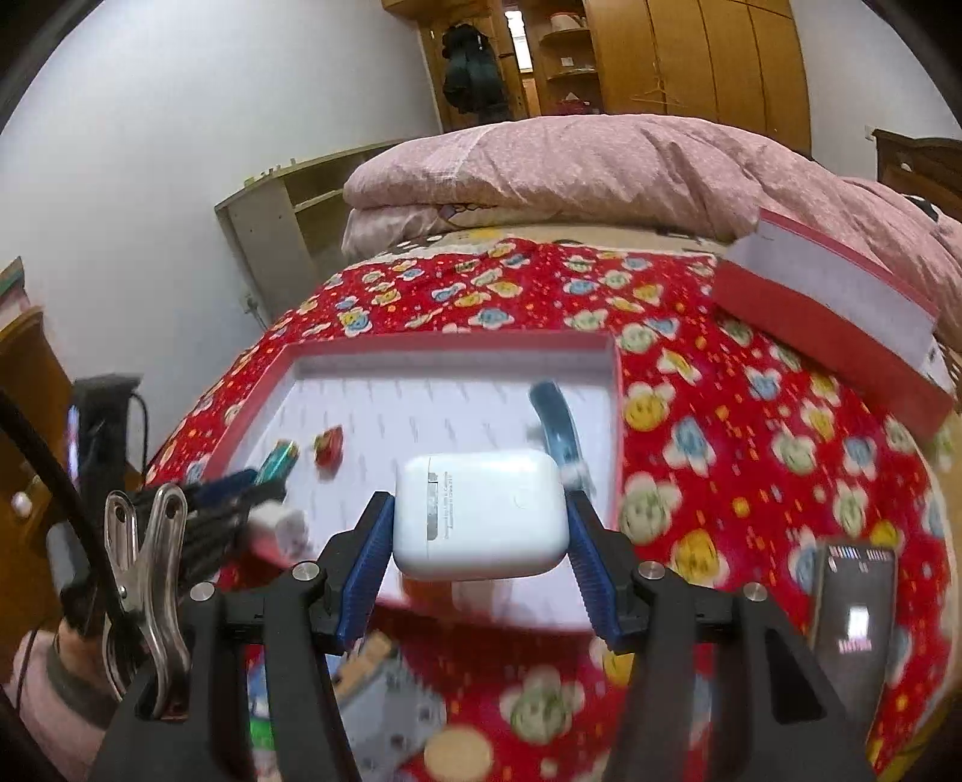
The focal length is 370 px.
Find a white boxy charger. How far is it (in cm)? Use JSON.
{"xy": [472, 517], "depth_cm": 10.5}
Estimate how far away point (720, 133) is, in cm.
46.6
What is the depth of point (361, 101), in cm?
168.7
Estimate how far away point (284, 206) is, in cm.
105.3
